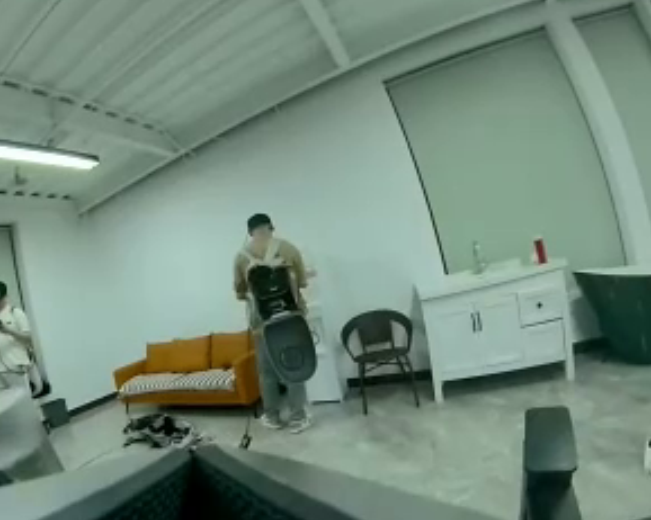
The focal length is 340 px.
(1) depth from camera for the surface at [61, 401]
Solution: Approx. 9.1 ft
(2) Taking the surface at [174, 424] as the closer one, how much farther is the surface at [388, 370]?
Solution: Approx. 2.0 ft
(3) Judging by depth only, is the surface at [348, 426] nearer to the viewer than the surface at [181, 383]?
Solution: Yes
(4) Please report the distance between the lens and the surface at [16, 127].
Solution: Approx. 6.4 ft
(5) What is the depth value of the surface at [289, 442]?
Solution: Approx. 7.2 ft
